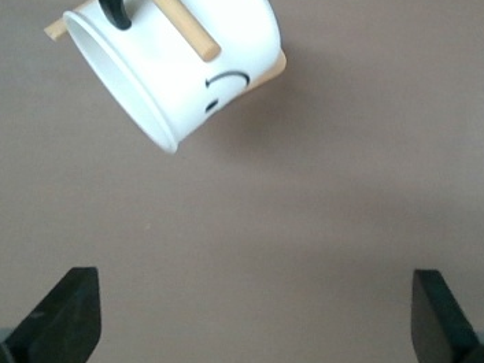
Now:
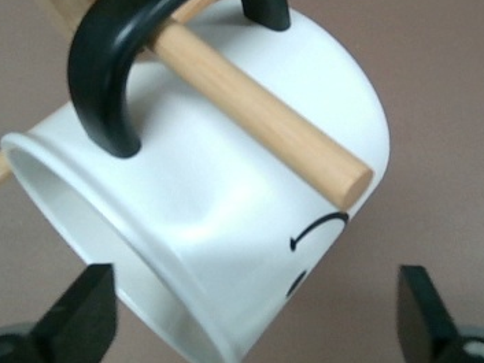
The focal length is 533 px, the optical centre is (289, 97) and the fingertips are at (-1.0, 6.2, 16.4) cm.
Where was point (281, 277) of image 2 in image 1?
[203, 99]
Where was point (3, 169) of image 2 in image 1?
[63, 29]
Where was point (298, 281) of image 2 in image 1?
[214, 104]
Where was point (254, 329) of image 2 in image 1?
[186, 124]
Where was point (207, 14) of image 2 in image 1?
out of view
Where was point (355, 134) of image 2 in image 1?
[248, 30]
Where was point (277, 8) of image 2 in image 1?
out of view
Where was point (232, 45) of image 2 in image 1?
out of view
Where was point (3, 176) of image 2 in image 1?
[62, 33]
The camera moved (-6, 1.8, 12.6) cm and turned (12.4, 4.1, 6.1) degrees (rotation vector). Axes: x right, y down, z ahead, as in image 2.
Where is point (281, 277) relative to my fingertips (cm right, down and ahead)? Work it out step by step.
Same point in image 1: (203, 99)
Lens distortion: small
With the camera's turn undone = (203, 99) rotated by (-12.4, -4.1, -6.1) degrees = (167, 229)
Shift in x = 167 - 281 = -114 px
Pixels from centre = 167 - 289 = -122 px
Depth = (focal length · move right - pixels from centre · move ahead) / shift = (533 · (-6) - (-122) · 12.6) / (-114) = (-3198 - (-1537.2)) / (-114) = -1660.8 / (-114) = 14.6 cm
Right of the camera = (x - centre x) · depth / focal length = (281 - 289) · 14.6 / 533 = -0.2 cm
Down from the camera = (y - centre y) · depth / focal length = (277 - 97) · 14.6 / 533 = 4.9 cm
From the fingertips = (right, down, depth) - fingertips = (-0.2, 4.9, 14.6) - (-1.0, 6.2, 16.4) = (0.8, -1.3, -1.8) cm
Between the fingers? maybe
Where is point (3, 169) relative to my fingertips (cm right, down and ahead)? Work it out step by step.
Same point in image 1: (63, 29)
Lens distortion: small
With the camera's turn undone = (63, 29) rotated by (-12.4, -4.1, -6.1) degrees = (16, 172)
Shift in x = 16 - 3 = 13 px
Pixels from centre = 16 - 289 = -273 px
Depth = (focal length · move right - pixels from centre · move ahead) / shift = (533 · (-6) - (-273) · 12.6) / 13 = (-3198 - (-3439.8)) / 13 = 241.8 / 13 = 18.6 cm
Right of the camera = (x - centre x) · depth / focal length = (3 - 289) · 18.6 / 533 = -10.0 cm
Down from the camera = (y - centre y) · depth / focal length = (169 - 97) · 18.6 / 533 = 2.5 cm
From the fingertips = (right, down, depth) - fingertips = (-10.0, 2.5, 18.6) - (-1.0, 6.2, 16.4) = (-9.0, -3.7, 2.2) cm
Between the fingers? no
